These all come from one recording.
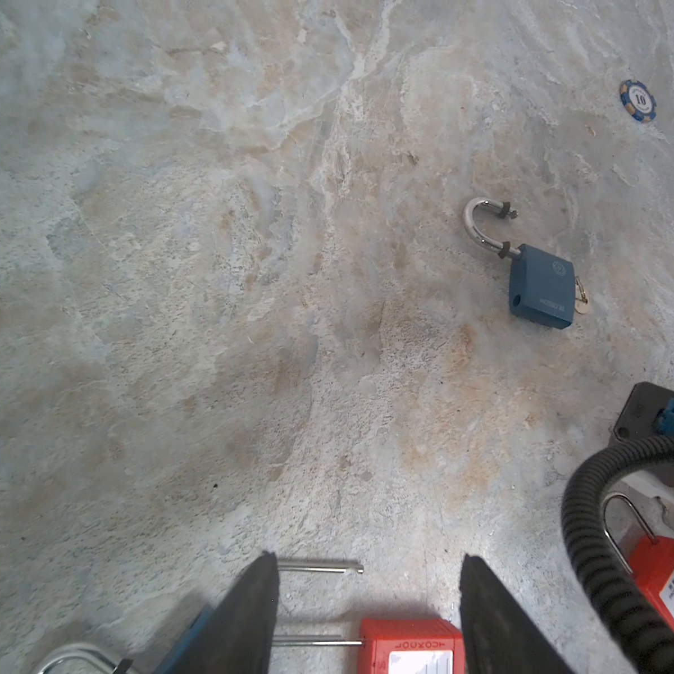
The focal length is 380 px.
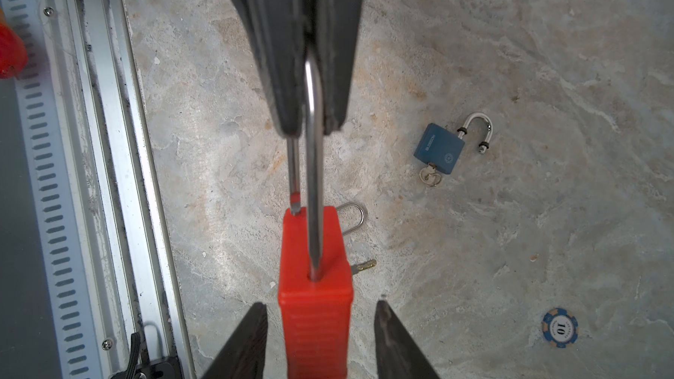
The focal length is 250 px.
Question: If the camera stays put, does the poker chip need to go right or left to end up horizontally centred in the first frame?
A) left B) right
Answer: A

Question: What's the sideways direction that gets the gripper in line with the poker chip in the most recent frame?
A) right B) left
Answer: A

